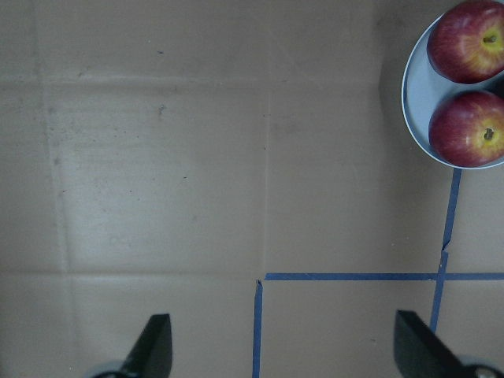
[request] Ignoring left-right and up-down, how far ahead of the fingers along the gripper's axis is the apple at x=466, y=126? A rough figure will do.
[reply] About 216 millimeters.
[request] Measure the sideways offset of the apple at x=466, y=126 from the jaws. A rough figure will do.
[reply] 198 millimeters right.
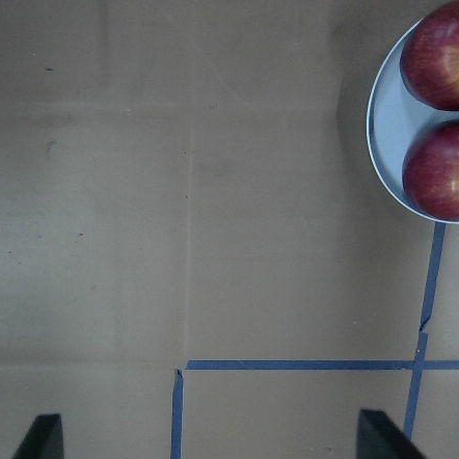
[request] Ignoring left-right and up-down, how far ahead of the fingers along the gripper's axis is the apple at x=452, y=168? A rough figure will do.
[reply] About 216 millimeters.
[request] Measure the sideways offset of the apple at x=452, y=168 from the jaws. A rough figure will do.
[reply] 198 millimeters right.
